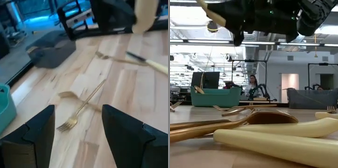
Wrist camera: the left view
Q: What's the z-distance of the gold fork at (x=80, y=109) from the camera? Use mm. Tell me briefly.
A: About 367 millimetres.
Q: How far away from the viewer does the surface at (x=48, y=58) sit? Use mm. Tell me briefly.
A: 539 millimetres, roughly.
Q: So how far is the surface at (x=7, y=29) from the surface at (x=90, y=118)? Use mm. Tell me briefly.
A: Somewhere around 4218 millimetres.
